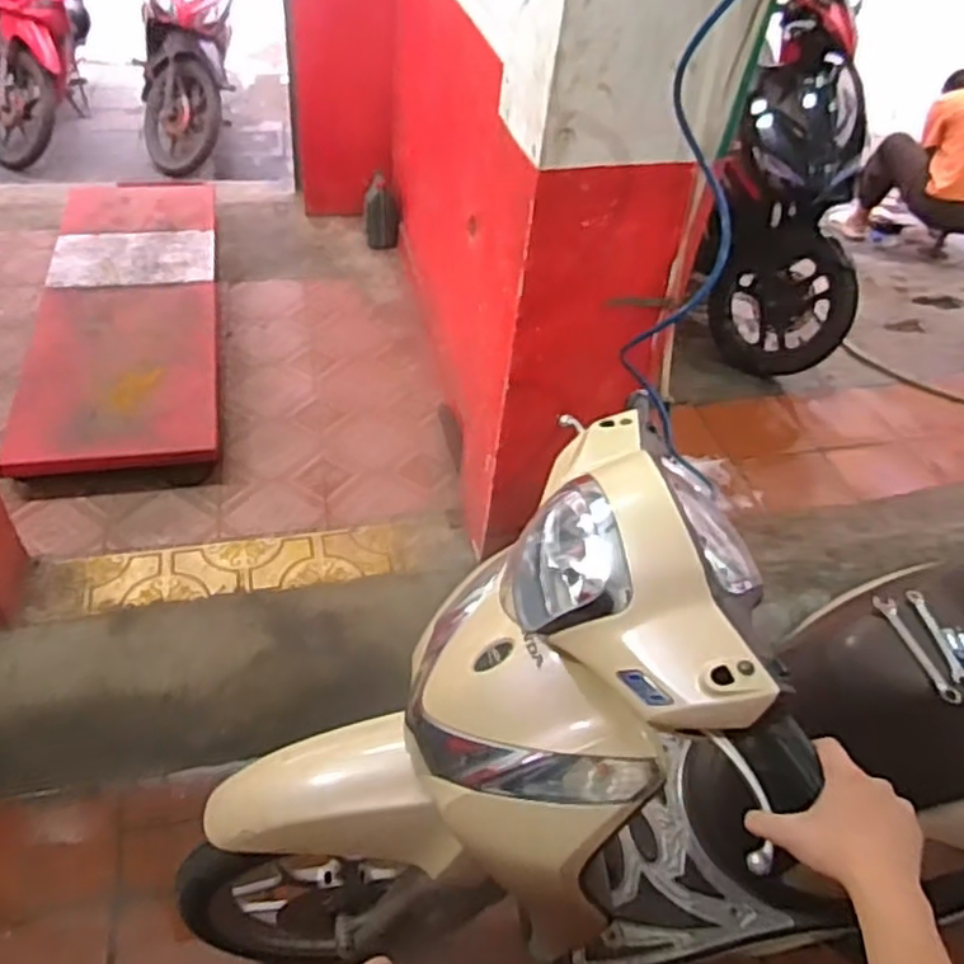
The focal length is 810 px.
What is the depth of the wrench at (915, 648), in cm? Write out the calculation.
Edges: (877, 596), (958, 705)
Physical span across the line of sight ≈ 18.2 cm
Span in the image = √((958 − 877)² + (705 − 596)²) = 136 px
Distance = focal length × physical span ÷ span in the image = 810 × 18.2 ÷ 136 = 108.4 cm
